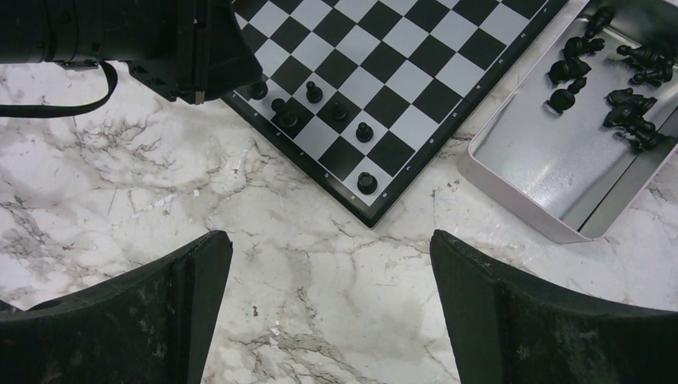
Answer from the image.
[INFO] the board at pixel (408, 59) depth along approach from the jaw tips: 22.2 centimeters
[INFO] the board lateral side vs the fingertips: right
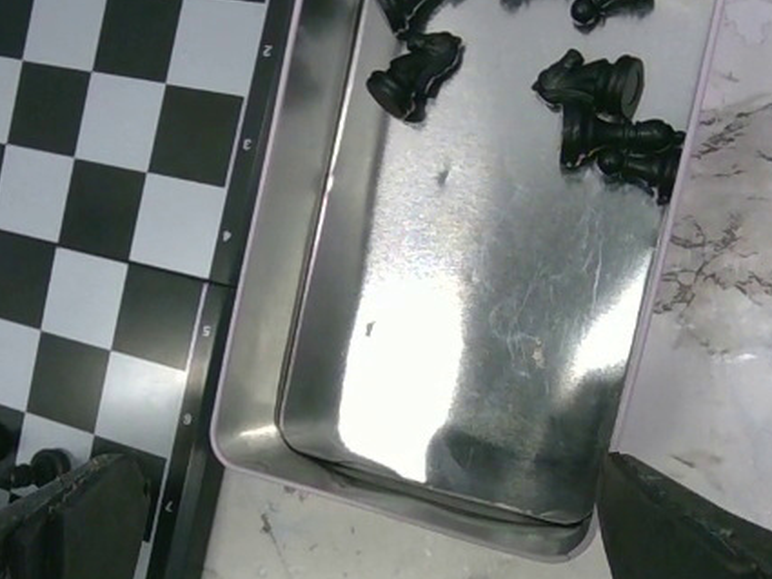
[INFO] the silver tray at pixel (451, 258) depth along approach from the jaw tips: 11.5 centimeters
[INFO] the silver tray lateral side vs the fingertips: right
